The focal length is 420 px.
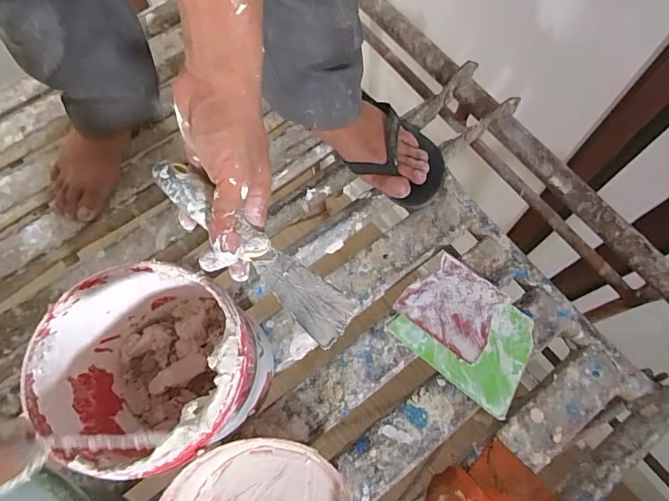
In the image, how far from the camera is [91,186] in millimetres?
631

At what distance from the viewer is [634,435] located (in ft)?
1.597

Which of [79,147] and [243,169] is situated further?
[79,147]

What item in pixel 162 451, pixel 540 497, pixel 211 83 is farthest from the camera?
pixel 540 497

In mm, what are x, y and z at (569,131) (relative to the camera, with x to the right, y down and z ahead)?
(457, -230, 788)

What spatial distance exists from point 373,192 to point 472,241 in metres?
0.171

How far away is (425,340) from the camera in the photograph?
0.536m

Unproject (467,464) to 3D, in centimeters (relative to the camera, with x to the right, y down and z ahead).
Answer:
(15.8, 25.2, 48.8)

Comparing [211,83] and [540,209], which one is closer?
[211,83]

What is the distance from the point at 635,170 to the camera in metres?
0.963

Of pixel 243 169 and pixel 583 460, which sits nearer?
pixel 243 169

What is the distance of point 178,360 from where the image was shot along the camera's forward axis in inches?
20.76

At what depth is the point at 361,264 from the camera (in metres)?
0.582

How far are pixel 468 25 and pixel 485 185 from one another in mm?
447

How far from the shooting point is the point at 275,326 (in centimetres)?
56.2

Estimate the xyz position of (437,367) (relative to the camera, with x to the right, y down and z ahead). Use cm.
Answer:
(13.1, 14.9, 52.6)

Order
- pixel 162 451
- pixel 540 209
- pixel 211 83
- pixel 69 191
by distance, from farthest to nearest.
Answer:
1. pixel 540 209
2. pixel 69 191
3. pixel 162 451
4. pixel 211 83

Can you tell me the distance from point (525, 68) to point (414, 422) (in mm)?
771

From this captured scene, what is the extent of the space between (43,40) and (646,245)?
0.812 metres

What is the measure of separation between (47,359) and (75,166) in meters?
0.345

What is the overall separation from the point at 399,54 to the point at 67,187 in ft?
2.003

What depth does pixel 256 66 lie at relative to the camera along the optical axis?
0.286 meters

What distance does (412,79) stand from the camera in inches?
32.17
